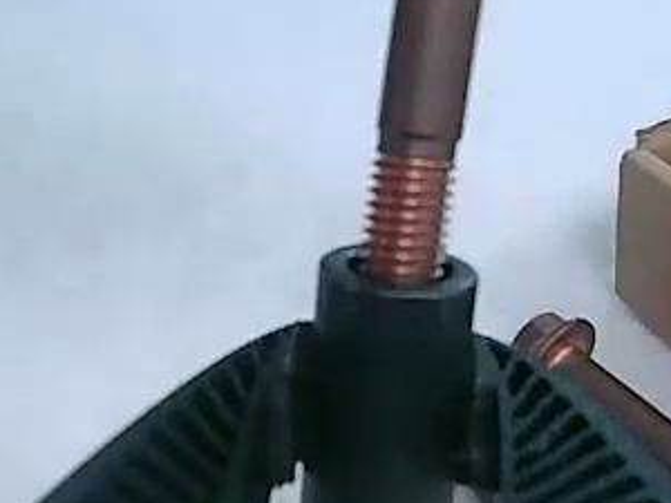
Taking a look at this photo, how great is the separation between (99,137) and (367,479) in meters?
0.195

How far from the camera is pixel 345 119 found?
0.290 meters

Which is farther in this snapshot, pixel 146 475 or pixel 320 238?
pixel 320 238

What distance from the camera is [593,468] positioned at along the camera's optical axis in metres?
0.100

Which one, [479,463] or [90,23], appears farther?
[90,23]

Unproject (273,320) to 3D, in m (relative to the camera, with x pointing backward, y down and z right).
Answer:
(-0.227, 0.015, -0.014)

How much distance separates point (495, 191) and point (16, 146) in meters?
0.135

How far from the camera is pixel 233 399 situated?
0.374ft

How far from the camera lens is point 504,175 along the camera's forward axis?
264 mm

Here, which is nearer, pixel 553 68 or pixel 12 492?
pixel 12 492

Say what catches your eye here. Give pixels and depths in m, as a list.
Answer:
- black cylindrical sleeve (385, 439): 0.117 m
- white desk (12, 101): 0.310 m

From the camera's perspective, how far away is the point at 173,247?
24.9cm

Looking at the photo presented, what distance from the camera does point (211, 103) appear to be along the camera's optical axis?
0.302 m

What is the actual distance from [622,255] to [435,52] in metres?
0.120

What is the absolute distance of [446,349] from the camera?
0.379 feet

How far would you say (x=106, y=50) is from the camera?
334mm

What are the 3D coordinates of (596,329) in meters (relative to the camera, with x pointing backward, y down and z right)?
(-0.217, 0.017, 0.057)

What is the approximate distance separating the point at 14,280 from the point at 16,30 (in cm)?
13.9
